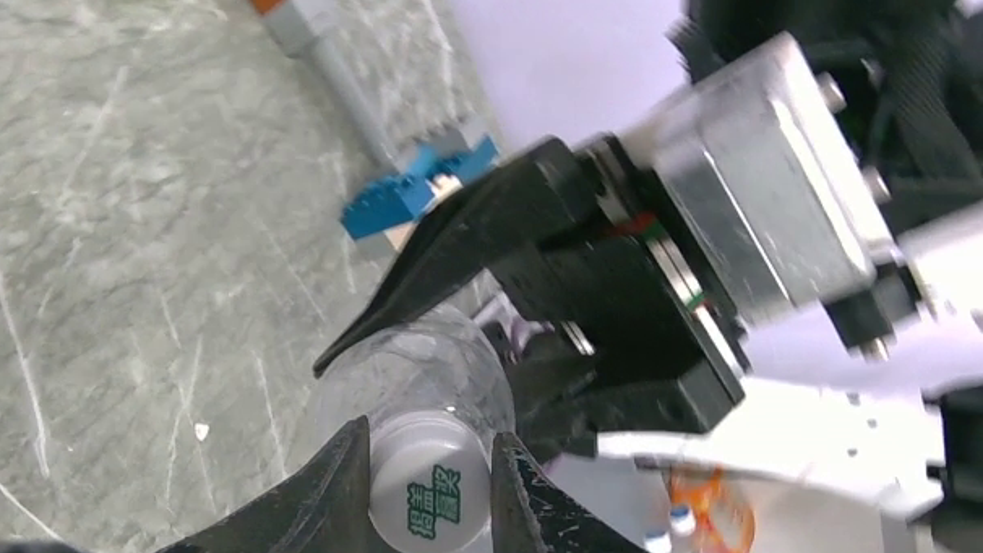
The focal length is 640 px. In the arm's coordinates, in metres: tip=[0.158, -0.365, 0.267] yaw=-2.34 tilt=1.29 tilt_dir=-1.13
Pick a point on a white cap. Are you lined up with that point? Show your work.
White cap: pixel (429, 466)
Spot straight below the gripper: (43, 472)
Error right in the image ≈ -0.027 m (as if seen from straight overhead; perspective puts the point's pixel right of the landing spot)
Error up in the image ≈ -0.009 m
Image right, in the arm's axes = (cos(yaw), sin(yaw)) = (cos(-2.34), sin(-2.34)) = (-0.696, -0.718)
Image up, in the arm's axes = (-sin(yaw), cos(yaw)) = (0.718, -0.696)
Move = error right · image right + error up · image up = -0.027 · (-0.696, -0.718) + (-0.009) · (0.718, -0.696) = (0.012, 0.026) m
Goal = tip + move = (0.158, -0.365) + (0.012, 0.026) = (0.170, -0.339) m
Distance to move = √(0.012² + 0.026²) = 0.029 m
Lined up (within 0.02 m)? 0.029 ≥ 0.02, so no
